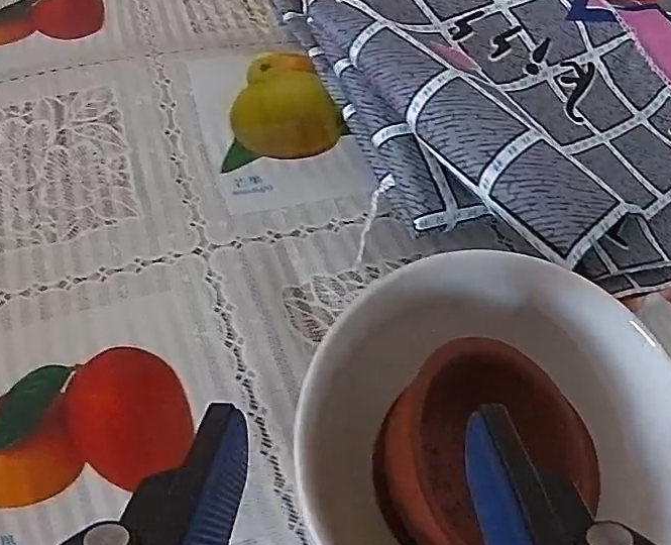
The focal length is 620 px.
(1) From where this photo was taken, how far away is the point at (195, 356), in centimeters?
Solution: approximately 21.6 centimeters
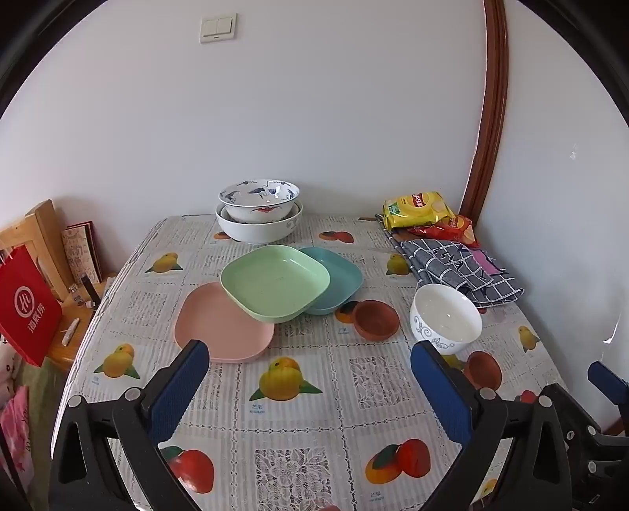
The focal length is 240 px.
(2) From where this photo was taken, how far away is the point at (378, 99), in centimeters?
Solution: approximately 49.8 centimeters
